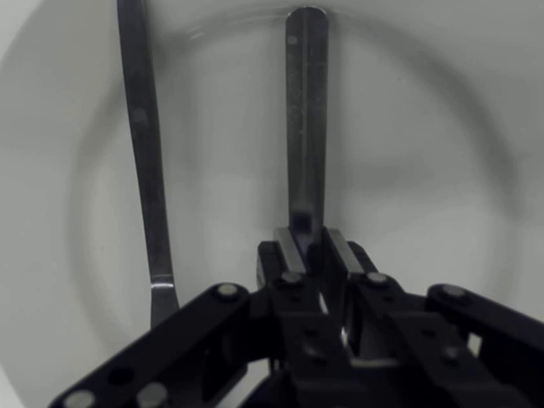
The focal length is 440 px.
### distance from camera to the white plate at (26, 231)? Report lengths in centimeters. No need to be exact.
18 centimeters

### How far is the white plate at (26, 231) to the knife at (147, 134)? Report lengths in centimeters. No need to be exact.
7 centimeters

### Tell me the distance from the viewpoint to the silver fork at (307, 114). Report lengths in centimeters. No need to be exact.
17 centimeters

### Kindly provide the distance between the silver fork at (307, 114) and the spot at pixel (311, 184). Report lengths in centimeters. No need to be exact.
3 centimeters

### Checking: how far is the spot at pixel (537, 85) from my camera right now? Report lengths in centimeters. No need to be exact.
16 centimeters

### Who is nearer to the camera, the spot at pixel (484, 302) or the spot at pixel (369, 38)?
The spot at pixel (484, 302)

